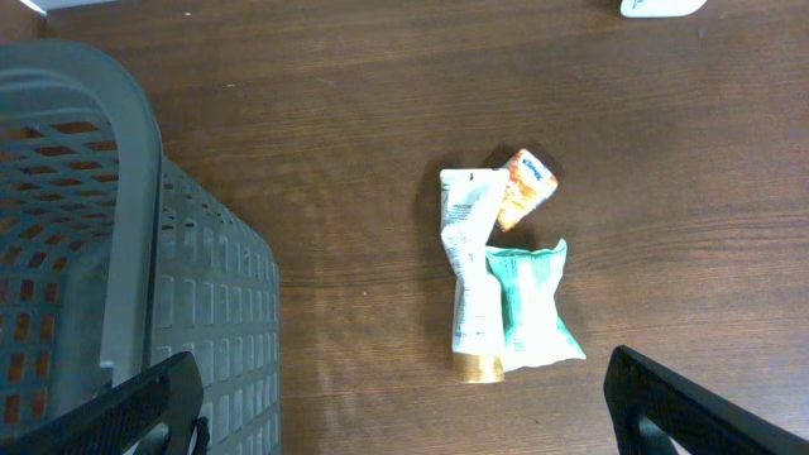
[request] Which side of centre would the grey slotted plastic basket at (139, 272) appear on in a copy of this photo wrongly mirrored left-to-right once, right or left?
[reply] right
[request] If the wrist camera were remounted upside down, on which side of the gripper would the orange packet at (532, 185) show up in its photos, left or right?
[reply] left
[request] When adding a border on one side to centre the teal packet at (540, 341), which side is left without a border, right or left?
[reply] left
